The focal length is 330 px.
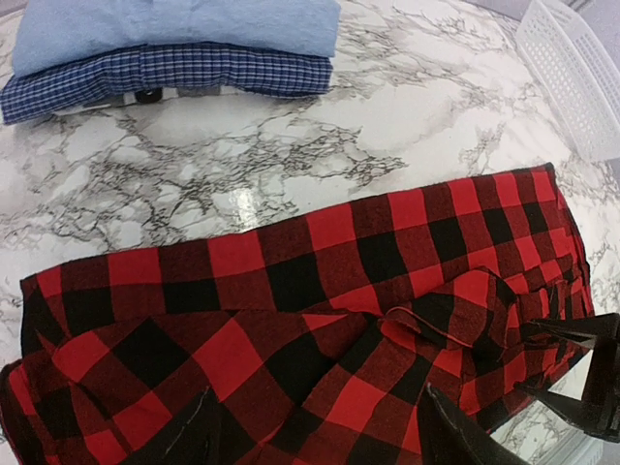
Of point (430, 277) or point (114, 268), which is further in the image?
point (430, 277)

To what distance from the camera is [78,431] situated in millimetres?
166

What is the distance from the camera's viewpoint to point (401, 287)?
25.8 cm

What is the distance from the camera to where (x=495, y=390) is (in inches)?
10.23

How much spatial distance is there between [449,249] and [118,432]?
31.1 cm

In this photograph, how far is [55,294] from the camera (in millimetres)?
173

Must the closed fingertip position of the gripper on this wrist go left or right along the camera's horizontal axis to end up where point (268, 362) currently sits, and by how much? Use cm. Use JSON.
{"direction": "left", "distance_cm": 3.2}

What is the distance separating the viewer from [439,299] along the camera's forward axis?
249 millimetres

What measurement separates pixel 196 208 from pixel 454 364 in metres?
0.255

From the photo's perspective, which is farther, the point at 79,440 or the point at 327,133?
the point at 327,133

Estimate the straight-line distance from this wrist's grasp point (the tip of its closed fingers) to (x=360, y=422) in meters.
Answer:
0.150

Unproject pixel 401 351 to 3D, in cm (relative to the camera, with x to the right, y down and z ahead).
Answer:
(6.1, 8.0, 21.8)

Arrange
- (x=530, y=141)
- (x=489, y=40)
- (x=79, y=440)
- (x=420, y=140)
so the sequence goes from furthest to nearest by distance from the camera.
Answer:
(x=489, y=40) → (x=530, y=141) → (x=420, y=140) → (x=79, y=440)

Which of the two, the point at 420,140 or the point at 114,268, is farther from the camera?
the point at 420,140

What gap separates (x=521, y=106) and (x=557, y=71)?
0.415ft

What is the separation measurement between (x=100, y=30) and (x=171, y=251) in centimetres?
17.4

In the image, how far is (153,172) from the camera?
0.238 m

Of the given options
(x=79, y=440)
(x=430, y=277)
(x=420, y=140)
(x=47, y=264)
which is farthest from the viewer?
(x=420, y=140)

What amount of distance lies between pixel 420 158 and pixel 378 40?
6.55 inches

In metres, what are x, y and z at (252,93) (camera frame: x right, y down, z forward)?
(-0.059, -0.134, 0.278)

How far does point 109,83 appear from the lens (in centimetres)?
19.7

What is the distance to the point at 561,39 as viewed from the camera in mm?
354

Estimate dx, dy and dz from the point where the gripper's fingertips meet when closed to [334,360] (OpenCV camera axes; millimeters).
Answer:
(12, 30, 119)

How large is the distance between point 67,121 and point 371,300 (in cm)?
30.9

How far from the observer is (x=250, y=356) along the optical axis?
0.670 ft

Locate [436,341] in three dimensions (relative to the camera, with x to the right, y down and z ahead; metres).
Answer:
(0.092, 0.079, 0.231)

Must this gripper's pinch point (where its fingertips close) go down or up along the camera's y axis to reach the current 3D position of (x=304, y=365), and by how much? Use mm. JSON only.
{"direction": "down", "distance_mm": 32}
